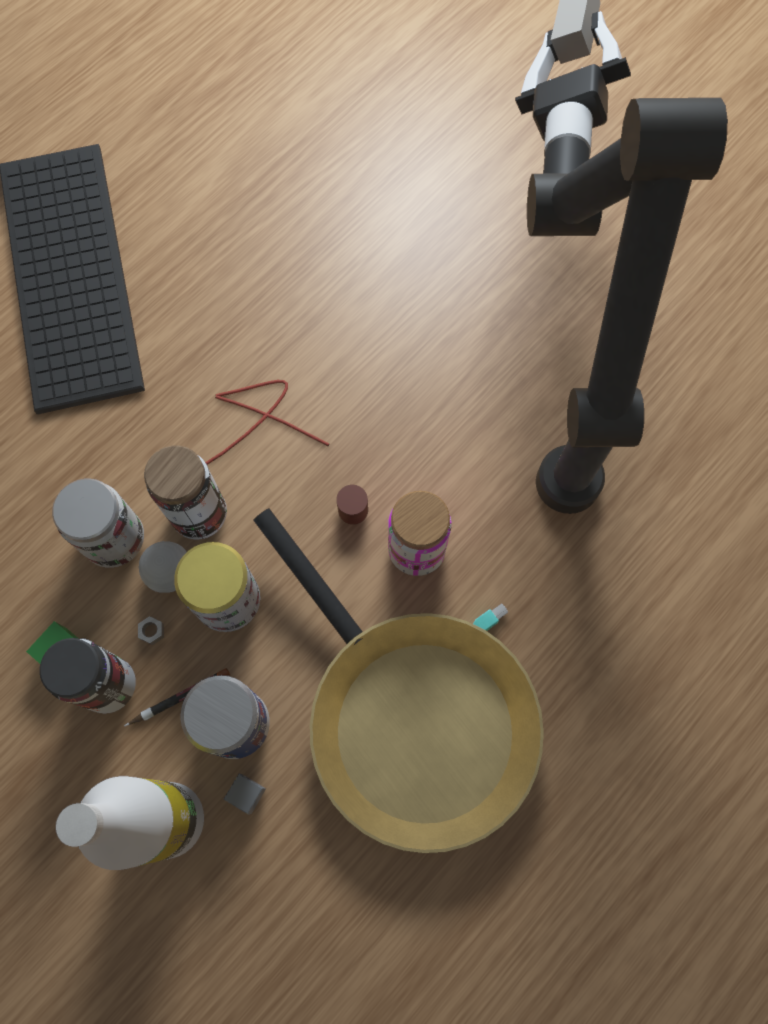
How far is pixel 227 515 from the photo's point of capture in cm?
107.5

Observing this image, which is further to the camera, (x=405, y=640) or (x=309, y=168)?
(x=309, y=168)

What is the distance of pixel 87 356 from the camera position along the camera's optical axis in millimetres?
1117

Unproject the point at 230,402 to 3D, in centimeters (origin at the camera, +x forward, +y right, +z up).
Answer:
(111.4, -18.3, 13.1)

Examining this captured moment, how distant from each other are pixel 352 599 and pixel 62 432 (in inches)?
15.75

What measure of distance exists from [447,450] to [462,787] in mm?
380

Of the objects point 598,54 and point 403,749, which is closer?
point 403,749

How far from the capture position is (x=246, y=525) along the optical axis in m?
1.071

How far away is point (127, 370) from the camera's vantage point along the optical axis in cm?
111.2

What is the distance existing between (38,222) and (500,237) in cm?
58.4

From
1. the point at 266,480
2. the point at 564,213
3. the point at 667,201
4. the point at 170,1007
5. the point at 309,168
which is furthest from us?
the point at 309,168

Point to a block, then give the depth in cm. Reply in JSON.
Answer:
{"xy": [573, 29], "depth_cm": 98.7}

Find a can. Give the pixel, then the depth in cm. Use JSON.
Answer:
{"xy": [217, 586], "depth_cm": 93.7}

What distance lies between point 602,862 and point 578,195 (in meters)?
0.654

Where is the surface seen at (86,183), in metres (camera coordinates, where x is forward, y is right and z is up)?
(1.192, -0.380, 0.419)

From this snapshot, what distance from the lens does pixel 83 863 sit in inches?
37.84

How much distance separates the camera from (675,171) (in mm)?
675

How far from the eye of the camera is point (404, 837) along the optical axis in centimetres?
94.0

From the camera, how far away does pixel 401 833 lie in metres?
0.945
